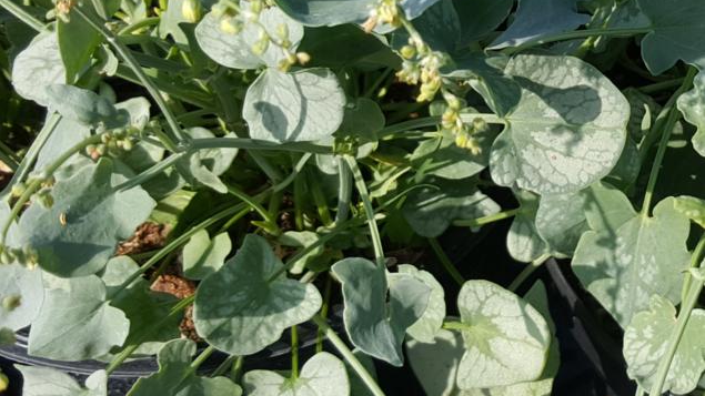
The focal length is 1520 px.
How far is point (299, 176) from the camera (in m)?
0.579
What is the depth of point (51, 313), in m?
0.500
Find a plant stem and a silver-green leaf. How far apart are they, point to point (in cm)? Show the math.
Plant stem: at (672, 347), depth ≈ 45.8 cm
Silver-green leaf: at (559, 127), depth ≈ 48.9 cm
Difference across the image ≈ 7.2 cm
Depth difference = 48.9 - 45.8 = 3.1 cm
Straight-line distance = sqrt(difference across the image^2 + depth difference^2) = sqrt(7.2^2 + 3.1^2) = 7.8 cm
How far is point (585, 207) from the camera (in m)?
0.518
